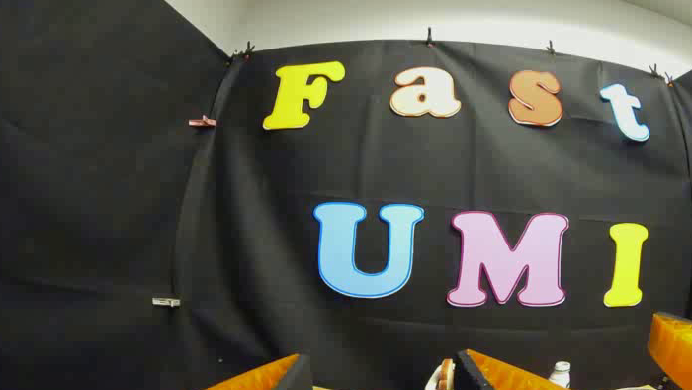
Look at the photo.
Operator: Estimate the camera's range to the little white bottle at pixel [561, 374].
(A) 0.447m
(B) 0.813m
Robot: (A) 0.447m
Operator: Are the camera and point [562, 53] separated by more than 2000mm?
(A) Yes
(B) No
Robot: (B) No
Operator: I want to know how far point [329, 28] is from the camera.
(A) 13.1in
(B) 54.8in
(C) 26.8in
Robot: (B) 54.8in
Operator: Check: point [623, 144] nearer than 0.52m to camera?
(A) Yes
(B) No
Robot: (B) No
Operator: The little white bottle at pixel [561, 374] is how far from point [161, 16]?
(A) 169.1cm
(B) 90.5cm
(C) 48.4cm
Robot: (A) 169.1cm
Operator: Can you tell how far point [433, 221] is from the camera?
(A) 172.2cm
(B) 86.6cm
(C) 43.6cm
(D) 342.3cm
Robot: (B) 86.6cm
